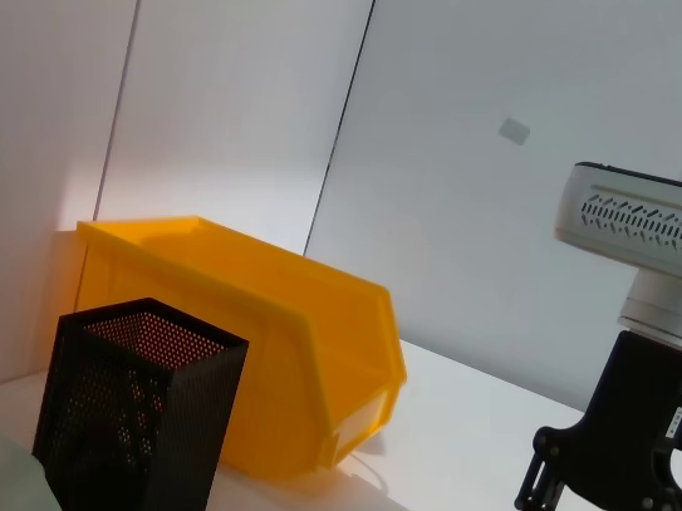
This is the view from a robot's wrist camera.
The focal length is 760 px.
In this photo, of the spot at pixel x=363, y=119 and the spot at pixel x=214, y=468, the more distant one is the spot at pixel x=363, y=119.
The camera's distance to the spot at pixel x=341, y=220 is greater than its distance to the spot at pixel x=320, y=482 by 40.8 centimeters.
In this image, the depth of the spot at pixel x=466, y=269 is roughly 87.5 centimeters.
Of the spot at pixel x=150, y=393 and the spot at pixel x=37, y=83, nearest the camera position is the spot at pixel x=150, y=393.
